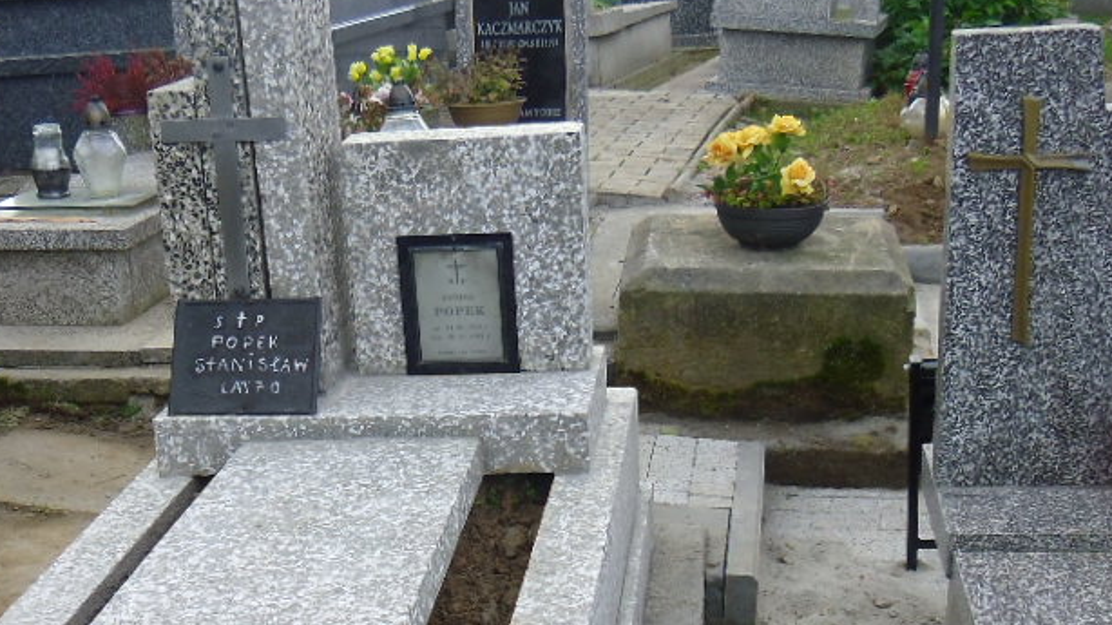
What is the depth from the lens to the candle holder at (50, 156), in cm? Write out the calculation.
Opposite edges: (41, 123), (57, 198)
True size parallel to the image plane ~ 22.7 cm
Size in the image = sqrt((57 - 41)**2 + (198 - 123)**2) = 77 px
Focal length ~ 1660 px
Distance from the camera = focal length * true size / size in the image = 1660 * 22.7 / 77 = 489.4 cm
